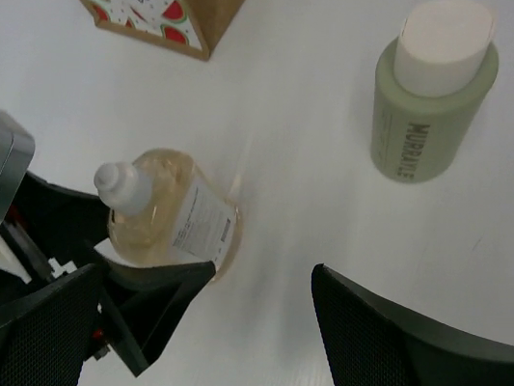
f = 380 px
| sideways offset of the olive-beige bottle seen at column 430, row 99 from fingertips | 13.6 cm right |
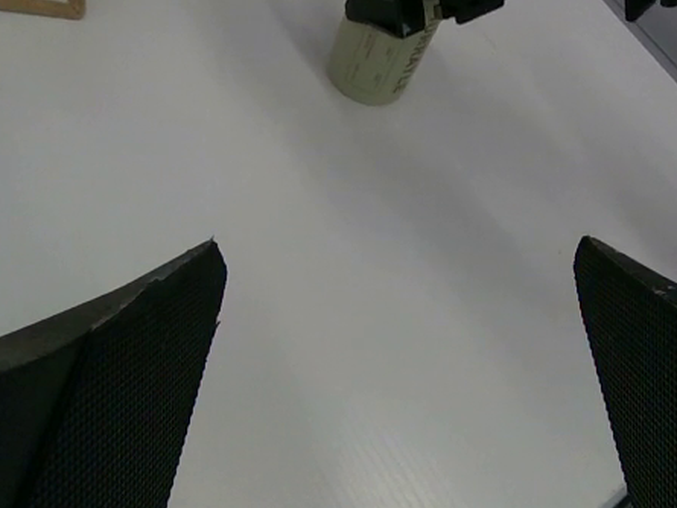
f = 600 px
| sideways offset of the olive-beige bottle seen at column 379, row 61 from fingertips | 1.7 cm left |
